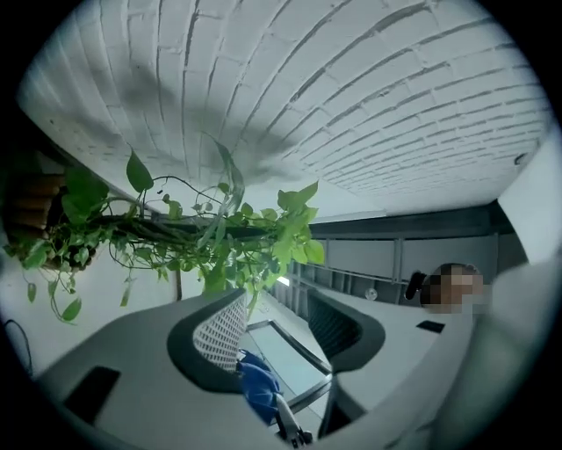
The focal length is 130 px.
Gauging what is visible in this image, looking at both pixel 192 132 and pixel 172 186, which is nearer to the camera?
pixel 192 132

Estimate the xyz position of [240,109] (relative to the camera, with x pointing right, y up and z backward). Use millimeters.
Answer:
(-112, 323, -295)

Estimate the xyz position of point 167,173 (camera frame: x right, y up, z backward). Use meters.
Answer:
(-0.679, 0.307, -0.628)

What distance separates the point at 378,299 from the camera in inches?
74.56

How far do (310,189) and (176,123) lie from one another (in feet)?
1.847

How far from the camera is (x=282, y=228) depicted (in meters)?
0.552

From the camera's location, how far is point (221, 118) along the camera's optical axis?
31.8 cm

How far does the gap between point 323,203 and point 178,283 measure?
484.8cm

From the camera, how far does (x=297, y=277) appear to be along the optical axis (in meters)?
3.793

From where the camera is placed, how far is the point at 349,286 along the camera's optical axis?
242.9 centimetres

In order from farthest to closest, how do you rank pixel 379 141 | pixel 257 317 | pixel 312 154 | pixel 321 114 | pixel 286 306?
pixel 286 306
pixel 257 317
pixel 312 154
pixel 379 141
pixel 321 114

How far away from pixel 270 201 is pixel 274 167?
611 mm

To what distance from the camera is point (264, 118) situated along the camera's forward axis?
33.2cm

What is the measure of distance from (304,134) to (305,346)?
361.0cm

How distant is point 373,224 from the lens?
2178 mm

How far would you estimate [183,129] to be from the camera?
337 mm

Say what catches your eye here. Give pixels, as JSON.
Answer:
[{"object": "cloth", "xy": [258, 386]}]
